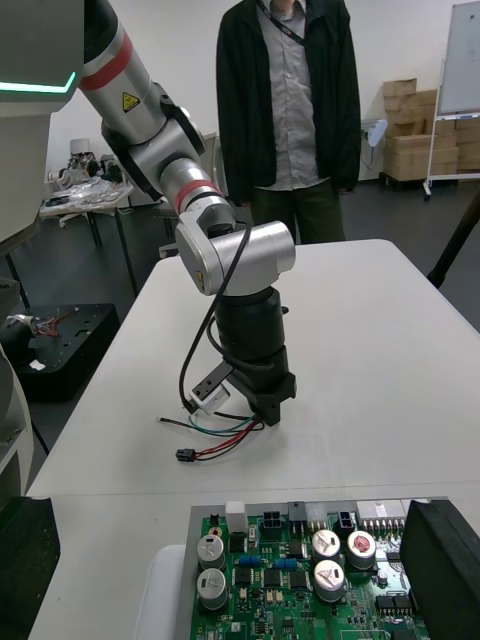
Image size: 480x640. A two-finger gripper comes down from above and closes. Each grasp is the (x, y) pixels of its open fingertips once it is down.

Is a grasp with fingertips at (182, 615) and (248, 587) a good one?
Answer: Yes

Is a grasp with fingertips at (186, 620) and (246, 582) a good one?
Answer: Yes

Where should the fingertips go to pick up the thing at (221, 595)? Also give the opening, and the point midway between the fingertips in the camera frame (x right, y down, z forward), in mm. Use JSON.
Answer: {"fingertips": [[183, 611], [243, 576]], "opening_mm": 41, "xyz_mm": [-13, 169, 242]}

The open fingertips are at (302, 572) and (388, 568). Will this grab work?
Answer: Yes

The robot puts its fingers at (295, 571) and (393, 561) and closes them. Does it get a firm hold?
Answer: Yes

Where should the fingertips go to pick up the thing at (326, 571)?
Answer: [[292, 589], [391, 543]]

